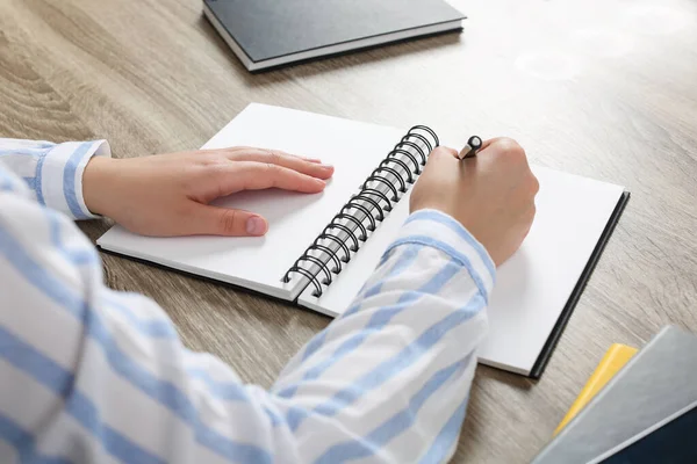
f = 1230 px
Input: For this image, is the shirt cuff at 450,245 less than 140 cm away from the camera? True or false?
Output: true
Input: Is the camera more than 50 cm away from the notebook cover at 579,291? True or false?
Output: true
Input: what's the real distance the notebook cover at 579,291 to the shirt cuff at 450,245
Measure in centimetres. Reply in plain English.
Output: ~10.1 cm
Input: Depth to the open notebook at 363,229, please. Measure in centimetres. Reply in plain English.
Output: Roughly 87.4 cm.
